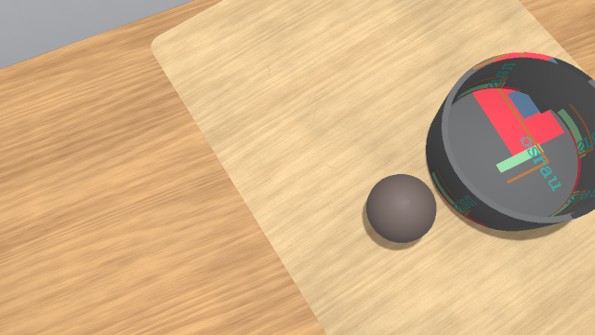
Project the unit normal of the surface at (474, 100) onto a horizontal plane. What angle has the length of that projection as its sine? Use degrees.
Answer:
0°.
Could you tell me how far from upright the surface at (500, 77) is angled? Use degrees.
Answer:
2°.
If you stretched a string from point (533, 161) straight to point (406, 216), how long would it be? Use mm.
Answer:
113 mm.
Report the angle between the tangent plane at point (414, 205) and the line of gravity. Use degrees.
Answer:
79°.
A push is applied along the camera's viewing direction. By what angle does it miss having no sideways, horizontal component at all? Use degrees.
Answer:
16°.
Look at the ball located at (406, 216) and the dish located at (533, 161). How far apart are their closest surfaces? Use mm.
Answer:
12 mm.
